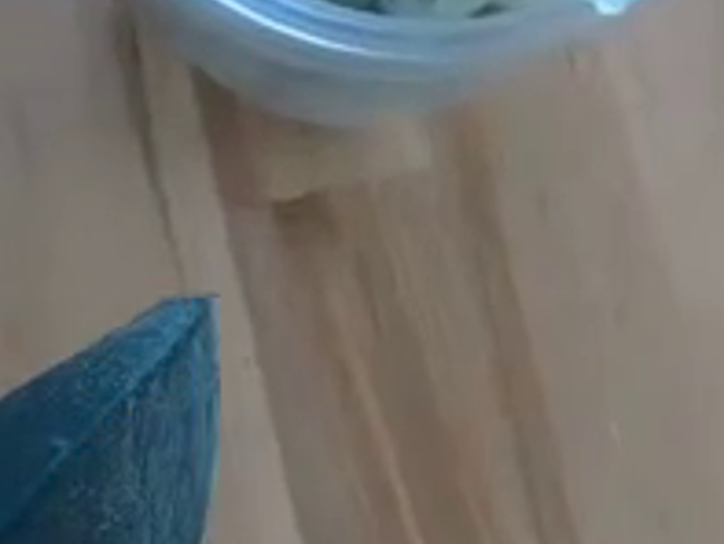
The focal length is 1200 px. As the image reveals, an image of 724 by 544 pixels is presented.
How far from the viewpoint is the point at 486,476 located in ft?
0.780

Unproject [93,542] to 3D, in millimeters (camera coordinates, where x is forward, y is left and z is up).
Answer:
(81, 17, -17)

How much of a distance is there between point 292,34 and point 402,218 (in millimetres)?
88

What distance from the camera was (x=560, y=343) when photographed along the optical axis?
0.245 m

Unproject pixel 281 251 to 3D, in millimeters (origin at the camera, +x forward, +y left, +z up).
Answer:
(239, 15, 4)

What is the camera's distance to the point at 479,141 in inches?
9.80

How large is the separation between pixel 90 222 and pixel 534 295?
0.293 feet

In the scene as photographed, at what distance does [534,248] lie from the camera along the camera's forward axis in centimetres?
24.7

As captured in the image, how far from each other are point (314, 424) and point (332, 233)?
3.7 cm

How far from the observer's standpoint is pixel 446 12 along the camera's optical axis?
17.2cm

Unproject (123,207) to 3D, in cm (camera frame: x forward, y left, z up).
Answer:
(23.5, 4.6, 1.3)

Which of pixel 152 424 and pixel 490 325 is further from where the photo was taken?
pixel 490 325

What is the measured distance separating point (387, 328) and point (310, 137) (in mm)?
42

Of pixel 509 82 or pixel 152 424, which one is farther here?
pixel 509 82

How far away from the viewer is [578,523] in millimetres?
239

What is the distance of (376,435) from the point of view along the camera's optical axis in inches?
9.28

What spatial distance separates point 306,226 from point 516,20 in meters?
0.088

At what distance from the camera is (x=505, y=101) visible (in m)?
0.251

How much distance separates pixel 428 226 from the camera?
0.244 m

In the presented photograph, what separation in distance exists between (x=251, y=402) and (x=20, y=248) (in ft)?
0.172
